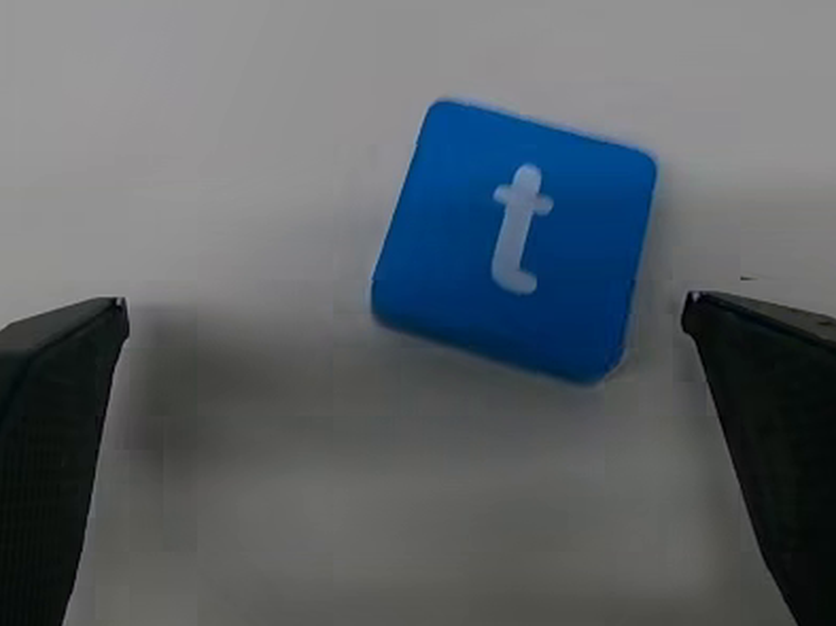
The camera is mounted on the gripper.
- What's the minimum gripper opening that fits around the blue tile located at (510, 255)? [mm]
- ~30 mm
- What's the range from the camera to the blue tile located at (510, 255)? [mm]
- ~103 mm
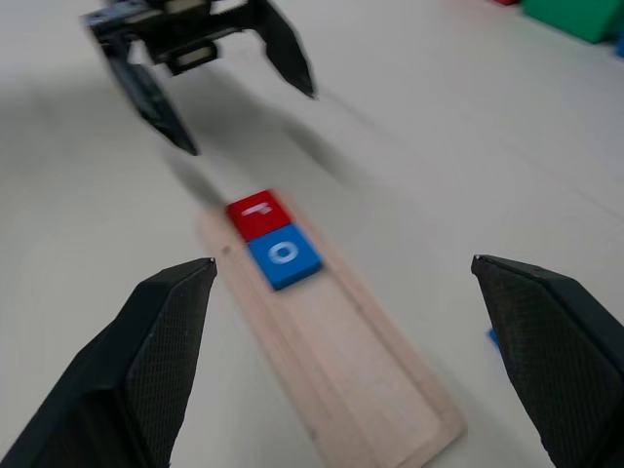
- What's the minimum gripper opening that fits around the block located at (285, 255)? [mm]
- ~32 mm
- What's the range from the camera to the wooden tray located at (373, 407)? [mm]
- ~169 mm
